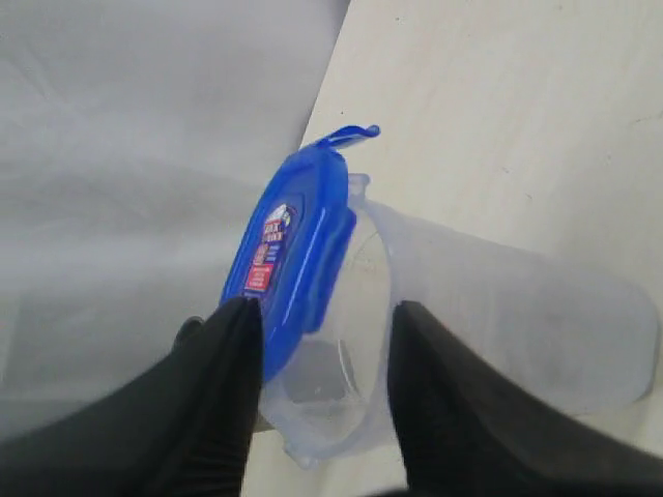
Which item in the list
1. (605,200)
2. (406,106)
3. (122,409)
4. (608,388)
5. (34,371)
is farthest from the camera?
(34,371)

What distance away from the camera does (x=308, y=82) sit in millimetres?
533

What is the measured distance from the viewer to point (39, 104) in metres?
0.43

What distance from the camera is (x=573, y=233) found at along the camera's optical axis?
0.27 metres

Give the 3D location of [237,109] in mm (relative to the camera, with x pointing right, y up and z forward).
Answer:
(-92, 116, 510)

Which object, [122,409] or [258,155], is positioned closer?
[122,409]

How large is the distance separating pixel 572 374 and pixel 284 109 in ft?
1.34

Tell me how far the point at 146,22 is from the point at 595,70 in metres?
0.36

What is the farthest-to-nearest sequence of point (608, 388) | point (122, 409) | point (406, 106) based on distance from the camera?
point (406, 106), point (608, 388), point (122, 409)

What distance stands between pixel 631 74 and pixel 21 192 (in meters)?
0.46

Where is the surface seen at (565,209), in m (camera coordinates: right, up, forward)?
(0.127, 0.008, 0.276)

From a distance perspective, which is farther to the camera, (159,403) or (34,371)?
(34,371)

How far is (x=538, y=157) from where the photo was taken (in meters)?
0.29

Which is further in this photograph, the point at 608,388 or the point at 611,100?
the point at 611,100

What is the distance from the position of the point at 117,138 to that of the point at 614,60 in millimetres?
395

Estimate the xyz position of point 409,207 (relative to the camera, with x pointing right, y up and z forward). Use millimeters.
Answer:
(61, 14, 385)

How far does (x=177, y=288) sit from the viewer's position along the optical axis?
1.809ft

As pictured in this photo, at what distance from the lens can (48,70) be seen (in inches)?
16.70

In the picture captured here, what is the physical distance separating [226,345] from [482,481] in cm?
4.9

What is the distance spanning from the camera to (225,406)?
0.09 meters

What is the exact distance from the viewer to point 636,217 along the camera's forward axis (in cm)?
24.3

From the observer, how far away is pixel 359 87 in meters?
0.47

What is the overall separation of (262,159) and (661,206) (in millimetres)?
385
